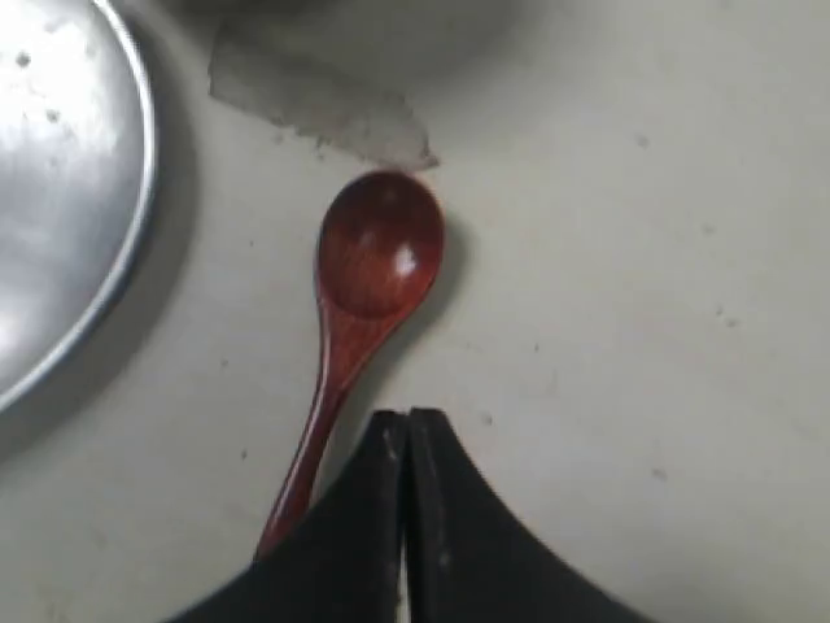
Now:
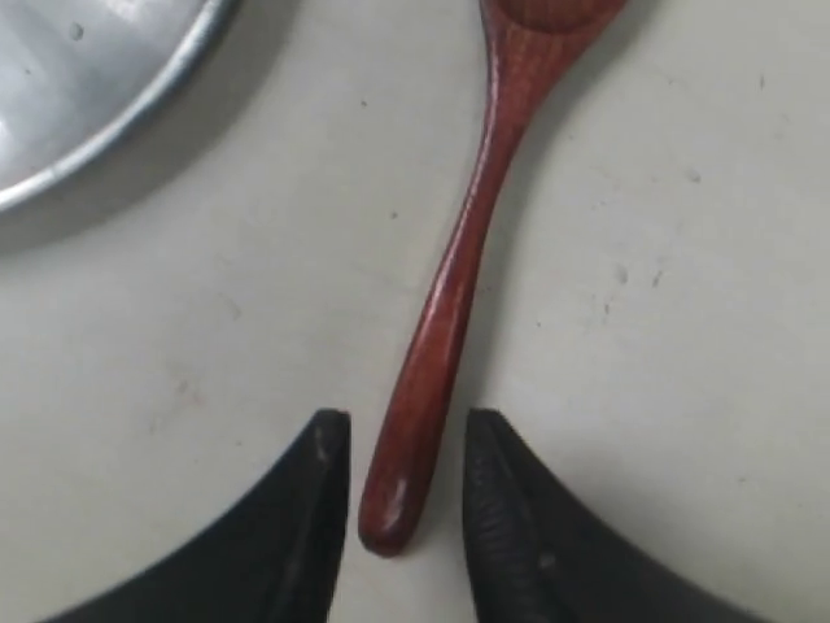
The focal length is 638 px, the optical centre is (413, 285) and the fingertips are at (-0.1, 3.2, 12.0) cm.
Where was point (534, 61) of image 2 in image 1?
[357, 337]
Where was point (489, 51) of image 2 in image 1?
[322, 329]
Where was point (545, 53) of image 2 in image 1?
[364, 332]
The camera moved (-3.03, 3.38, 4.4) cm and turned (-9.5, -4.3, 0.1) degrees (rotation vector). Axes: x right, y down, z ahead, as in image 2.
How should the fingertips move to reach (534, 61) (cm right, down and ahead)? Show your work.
In image 1: (357, 337)
Lens distortion: small
Without the rotation = (357, 337) rotated by (9.5, 4.3, -0.1) degrees = (405, 231)
Disparity in y = 231 − 61 = 170 px
Pixels from centre = 231 − 285 = -54 px
Depth = (focal length × move down − pixels from centre × move ahead) / disparity = (638 × 3.38 − (-54) × 4.4) / 170 = (2156.44 − (-237.6)) / 170 = 2394.04 / 170 = 14.1 cm
Right of the camera = (x − centre x) × depth / focal length = (534 − 413) × 14.1 / 638 = 2.7 cm
Down from the camera = (y − centre y) × depth / focal length = (61 − 285) × 14.1 / 638 = -5.0 cm
Offset = (right, down, depth) − fingertips = (2.7, -5.0, 14.1) − (-0.1, 3.2, 12.0) = (2.8, -8.2, 2.1) cm
Is that point where the fingertips would close? no
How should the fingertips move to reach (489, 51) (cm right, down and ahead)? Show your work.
In image 1: (322, 329)
Lens distortion: small
Without the rotation = (322, 329) rotated by (9.5, 4.3, -0.1) degrees = (370, 223)
Disparity in y = 223 − 51 = 172 px
Pixels from centre = 223 − 285 = -62 px
Depth = (focal length × move down − pixels from centre × move ahead) / disparity = (638 × 3.38 − (-62) × 4.4) / 172 = (2156.44 − (-272.8)) / 172 = 2429.24 / 172 = 14.1 cm
Right of the camera = (x − centre x) × depth / focal length = (489 − 413) × 14.1 / 638 = 1.7 cm
Down from the camera = (y − centre y) × depth / focal length = (51 − 285) × 14.1 / 638 = -5.2 cm
Offset = (right, down, depth) − fingertips = (1.7, -5.2, 14.1) − (-0.1, 3.2, 12.0) = (1.8, -8.4, 2.1) cm
Is that point where the fingertips would close? no
